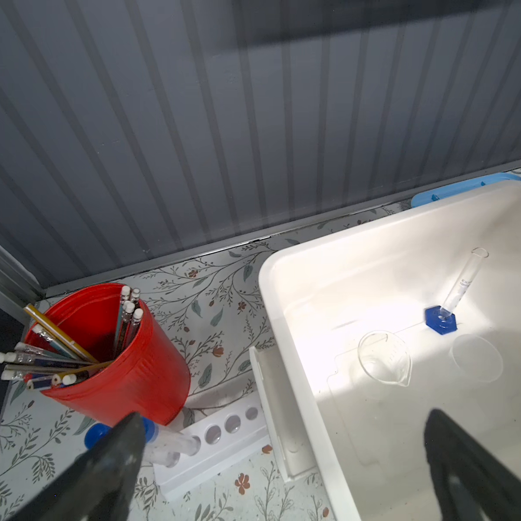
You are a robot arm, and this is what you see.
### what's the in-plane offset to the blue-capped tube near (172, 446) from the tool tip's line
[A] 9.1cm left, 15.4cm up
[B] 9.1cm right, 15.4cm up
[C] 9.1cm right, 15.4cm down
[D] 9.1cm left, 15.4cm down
D

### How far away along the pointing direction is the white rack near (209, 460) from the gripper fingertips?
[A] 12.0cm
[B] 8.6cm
A

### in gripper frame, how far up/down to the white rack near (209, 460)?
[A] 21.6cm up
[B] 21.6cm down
B

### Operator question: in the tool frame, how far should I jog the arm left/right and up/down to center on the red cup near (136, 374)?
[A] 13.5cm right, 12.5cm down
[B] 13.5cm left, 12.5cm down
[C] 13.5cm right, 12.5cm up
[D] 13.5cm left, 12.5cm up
B

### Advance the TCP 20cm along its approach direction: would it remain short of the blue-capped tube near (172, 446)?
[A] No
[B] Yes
A

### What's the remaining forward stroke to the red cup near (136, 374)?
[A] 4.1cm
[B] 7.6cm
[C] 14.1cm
C

